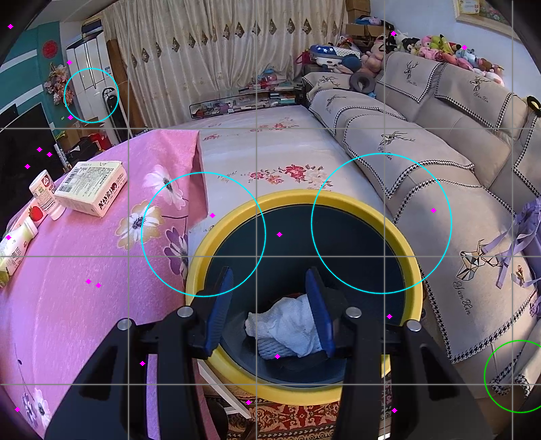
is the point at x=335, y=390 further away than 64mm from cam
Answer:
yes
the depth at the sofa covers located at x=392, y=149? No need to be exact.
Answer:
727mm
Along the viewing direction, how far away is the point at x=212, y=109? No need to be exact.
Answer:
2037mm
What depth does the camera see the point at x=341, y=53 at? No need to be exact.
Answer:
1398mm
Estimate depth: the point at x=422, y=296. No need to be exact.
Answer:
144mm
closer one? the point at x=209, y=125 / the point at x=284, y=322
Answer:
the point at x=284, y=322
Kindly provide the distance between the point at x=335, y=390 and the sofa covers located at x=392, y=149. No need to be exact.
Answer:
890mm
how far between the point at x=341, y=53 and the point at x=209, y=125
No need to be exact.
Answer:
1483mm
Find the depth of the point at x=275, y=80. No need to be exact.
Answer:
2064mm
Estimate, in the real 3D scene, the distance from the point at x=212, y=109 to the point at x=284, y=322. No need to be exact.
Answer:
2347mm
